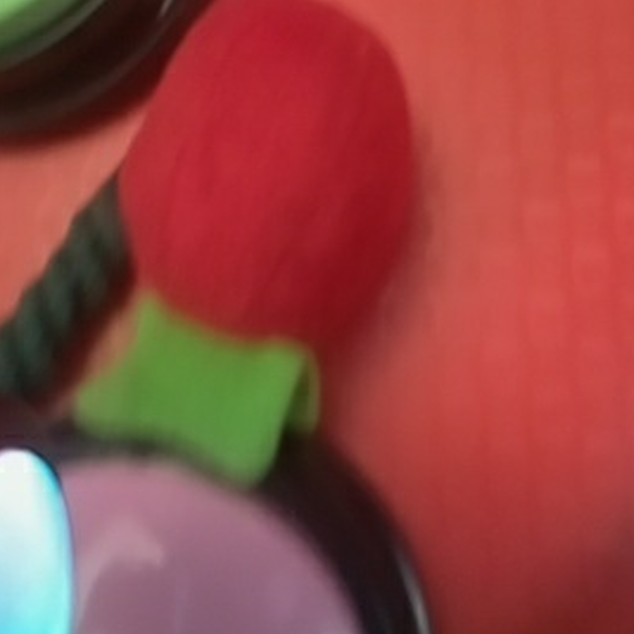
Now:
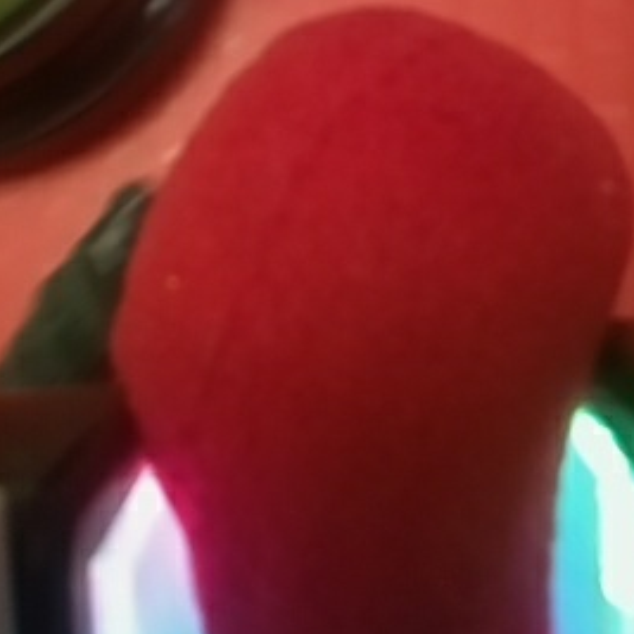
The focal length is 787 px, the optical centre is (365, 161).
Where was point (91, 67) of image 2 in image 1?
[115, 55]
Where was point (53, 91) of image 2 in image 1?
[88, 71]
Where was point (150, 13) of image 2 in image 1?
[160, 15]
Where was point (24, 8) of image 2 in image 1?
[69, 10]
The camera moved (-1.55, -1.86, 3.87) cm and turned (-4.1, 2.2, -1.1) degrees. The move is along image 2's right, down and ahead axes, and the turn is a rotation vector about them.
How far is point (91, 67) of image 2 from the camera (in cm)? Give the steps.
In image 1: (115, 55)
Lens distortion: small
Corrected for the turn = (115, 55) rotated by (4.1, -2.2, 1.1) degrees = (81, -10)
Parallax in y = -10 - 67 = -77 px
Pixels from centre = -10 - 161 = -171 px
Depth = (focal length · move down - pixels from centre · move ahead) / parallax = (787 · (-1.86) - (-171) · 3.87) / (-77) = (-1463.82 - (-661.77)) / (-77) = -802.05 / (-77) = 10.4 cm
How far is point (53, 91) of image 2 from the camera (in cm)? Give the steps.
In image 1: (88, 71)
Lens distortion: small
Corrected for the turn = (88, 71) rotated by (4.1, -2.2, 1.1) degrees = (53, 6)
Parallax in y = 6 - 91 = -85 px
Pixels from centre = 6 - 161 = -155 px
Depth = (focal length · move down - pixels from centre · move ahead) / parallax = (787 · (-1.86) - (-155) · 3.87) / (-85) = (-1463.82 - (-599.85)) / (-85) = -863.97 / (-85) = 10.2 cm
